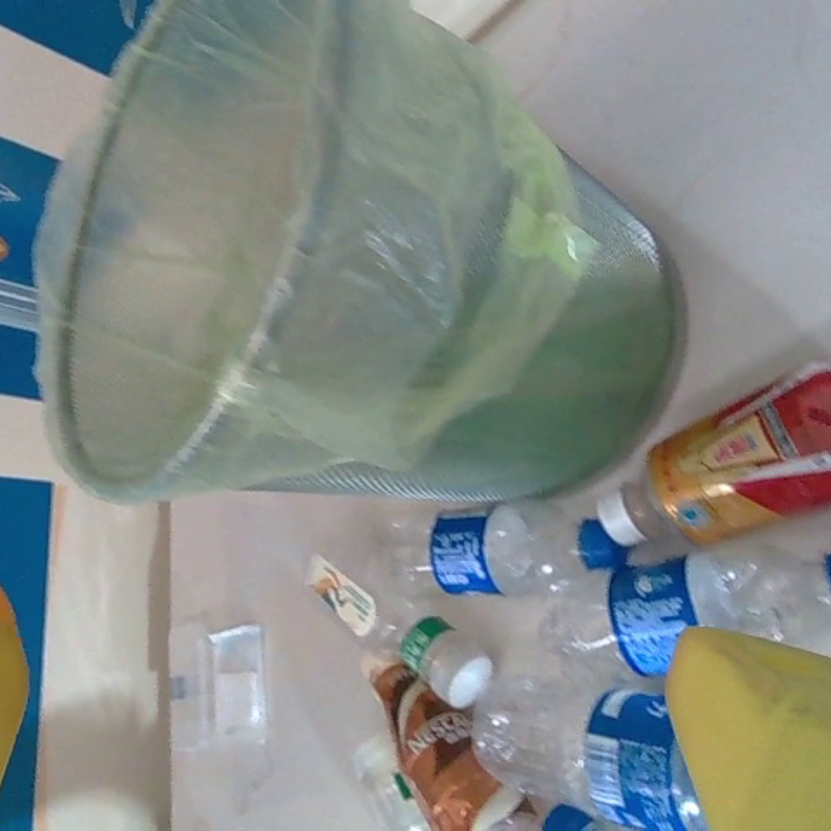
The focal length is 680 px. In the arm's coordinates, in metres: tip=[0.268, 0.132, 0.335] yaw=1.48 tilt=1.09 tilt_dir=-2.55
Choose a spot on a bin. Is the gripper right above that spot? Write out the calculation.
Bin: at (359, 260)
Spot straight below the gripper: right of the image
Gap right in the image ≈ -0.064 m
Gap up in the image ≈ 0.112 m
Image right, in the arm's axes = (cos(yaw), sin(yaw)) = (cos(1.48), sin(1.48)) = (0.091, 0.996)
Image up, in the arm's axes = (-sin(yaw), cos(yaw)) = (-0.996, 0.091)
Move = gap right × image right + gap up × image up = -0.064 × (0.091, 0.996) + 0.112 × (-0.996, 0.091) = (-0.117, -0.054) m
Goal = tip + move = (0.268, 0.132) + (-0.117, -0.054) = (0.151, 0.078) m
Length of the move = √((-0.117)² + (-0.054)²) = 0.129 m
Lined up (within 0.02 m)? 0.129 ≥ 0.02, so no
